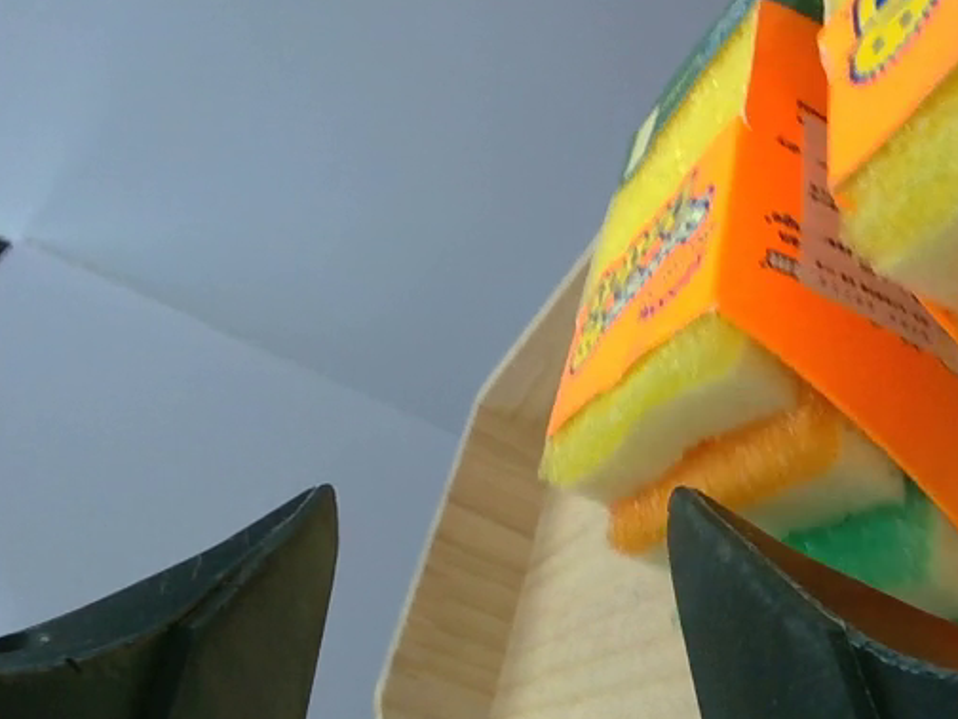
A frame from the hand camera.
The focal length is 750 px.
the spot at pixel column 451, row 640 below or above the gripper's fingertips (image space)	below
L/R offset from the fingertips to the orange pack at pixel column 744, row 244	45 mm to the right
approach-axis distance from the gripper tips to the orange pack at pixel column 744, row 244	31 mm
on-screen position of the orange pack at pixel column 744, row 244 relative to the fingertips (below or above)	above
